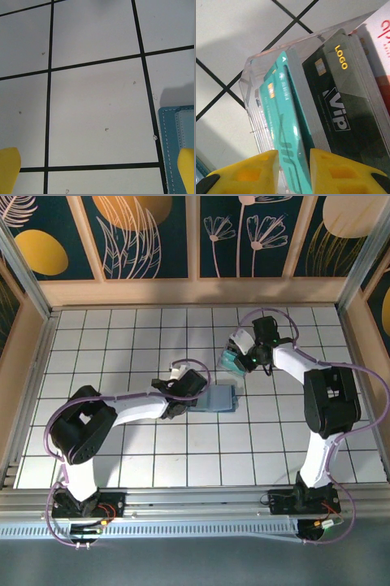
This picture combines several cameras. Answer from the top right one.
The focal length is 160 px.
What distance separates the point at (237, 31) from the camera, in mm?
161 millimeters

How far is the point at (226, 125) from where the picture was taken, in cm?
14.7 centimeters

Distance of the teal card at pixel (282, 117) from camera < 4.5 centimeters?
no

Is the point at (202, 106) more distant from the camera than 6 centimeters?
yes

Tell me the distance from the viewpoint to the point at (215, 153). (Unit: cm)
14.3 centimeters

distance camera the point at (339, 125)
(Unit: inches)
4.3 inches

